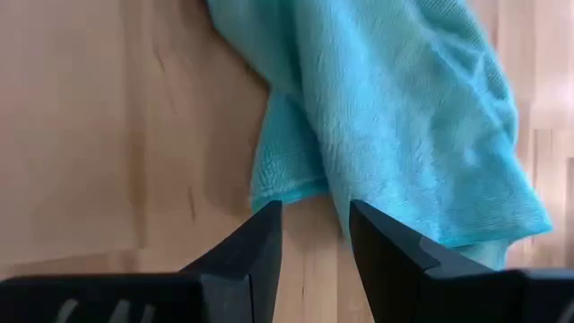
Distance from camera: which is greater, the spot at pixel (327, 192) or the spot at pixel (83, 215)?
spot at pixel (327, 192)
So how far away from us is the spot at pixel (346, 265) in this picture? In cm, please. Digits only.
15.5
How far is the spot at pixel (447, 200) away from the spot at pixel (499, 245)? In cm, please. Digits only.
4.6
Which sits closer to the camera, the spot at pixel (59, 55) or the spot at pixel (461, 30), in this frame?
spot at pixel (59, 55)
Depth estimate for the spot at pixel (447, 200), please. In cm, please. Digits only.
16.3
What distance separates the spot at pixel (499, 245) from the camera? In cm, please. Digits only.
17.1
